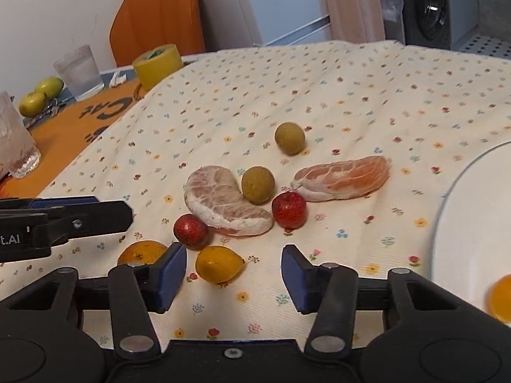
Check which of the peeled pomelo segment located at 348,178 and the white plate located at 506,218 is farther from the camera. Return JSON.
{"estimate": "peeled pomelo segment"}
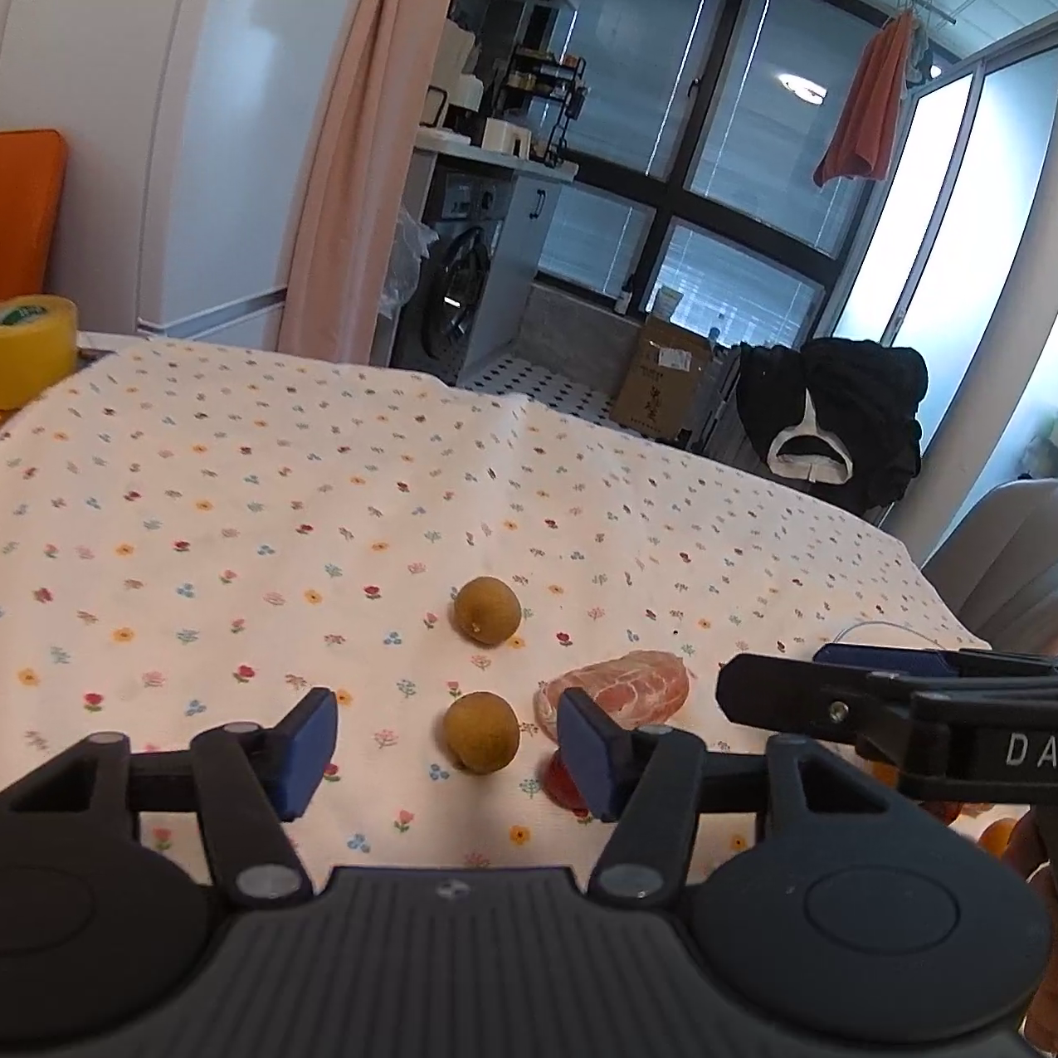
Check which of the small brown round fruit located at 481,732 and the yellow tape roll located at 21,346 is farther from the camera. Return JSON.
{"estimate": "yellow tape roll"}
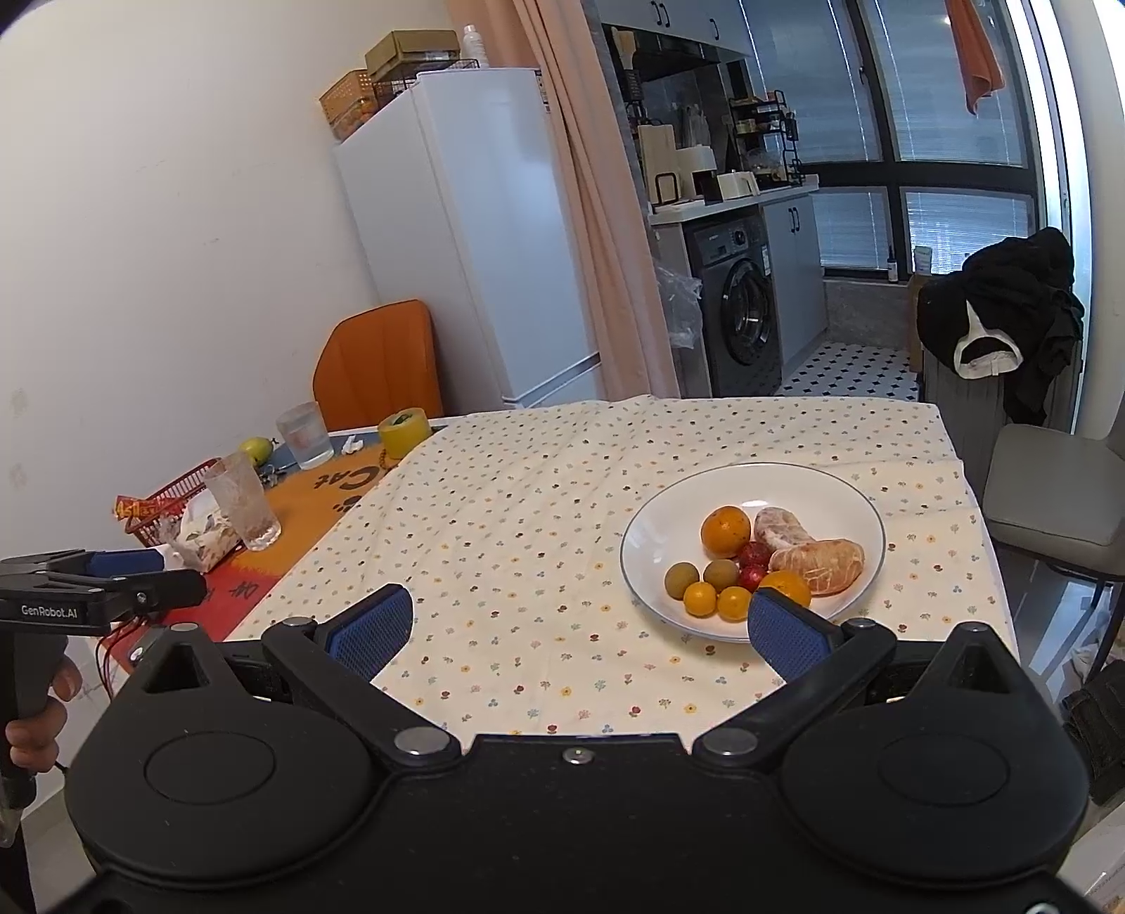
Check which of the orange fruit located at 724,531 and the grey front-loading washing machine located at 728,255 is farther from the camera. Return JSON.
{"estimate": "grey front-loading washing machine"}
